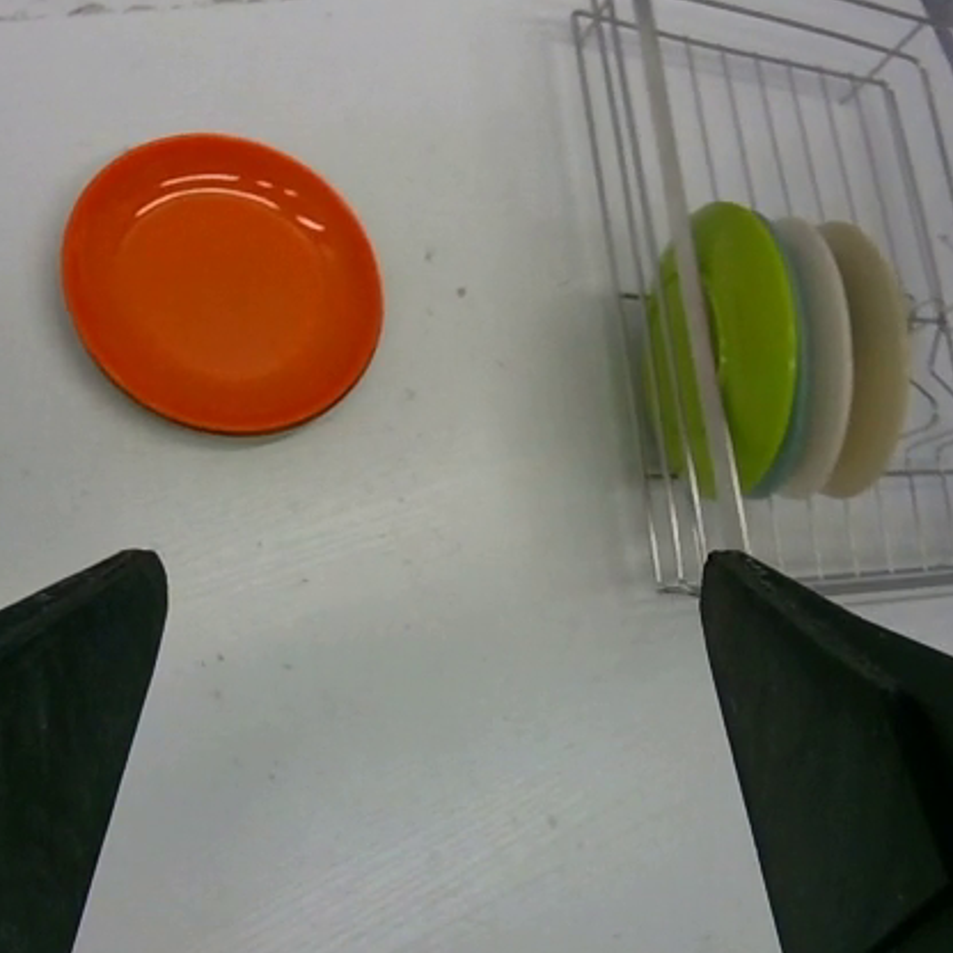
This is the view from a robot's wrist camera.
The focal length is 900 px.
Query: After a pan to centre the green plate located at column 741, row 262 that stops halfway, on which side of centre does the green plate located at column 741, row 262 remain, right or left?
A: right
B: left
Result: A
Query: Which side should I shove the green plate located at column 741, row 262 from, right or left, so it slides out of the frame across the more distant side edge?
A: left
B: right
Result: B
